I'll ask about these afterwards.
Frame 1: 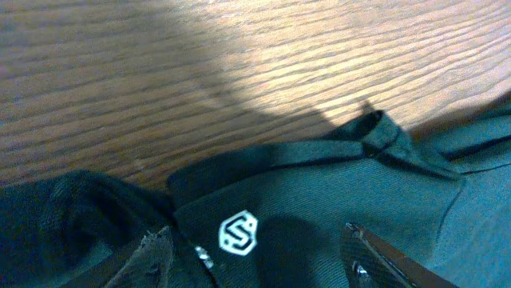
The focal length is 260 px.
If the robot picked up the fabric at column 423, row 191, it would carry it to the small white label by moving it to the left in the frame.
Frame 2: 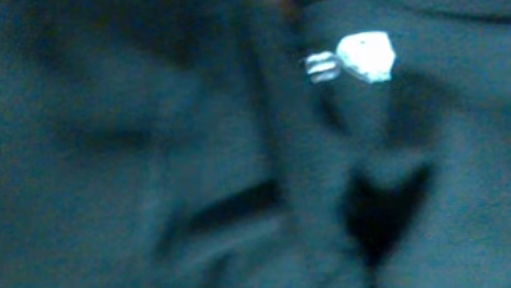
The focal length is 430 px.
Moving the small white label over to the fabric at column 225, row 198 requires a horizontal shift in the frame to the left.
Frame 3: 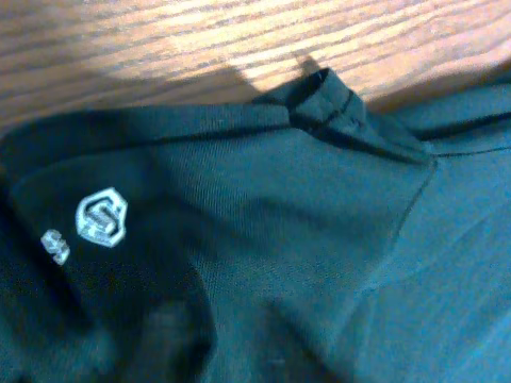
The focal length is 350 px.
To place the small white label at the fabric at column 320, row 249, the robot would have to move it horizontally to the right in the image.
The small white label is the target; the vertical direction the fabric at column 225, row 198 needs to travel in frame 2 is up.
